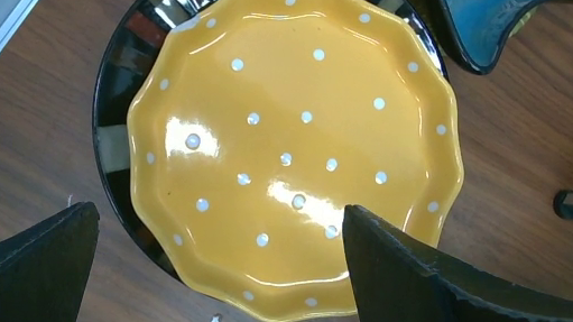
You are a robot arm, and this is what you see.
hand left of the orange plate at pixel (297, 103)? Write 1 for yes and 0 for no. 1
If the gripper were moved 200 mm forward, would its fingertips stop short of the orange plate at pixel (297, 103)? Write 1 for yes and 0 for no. 0
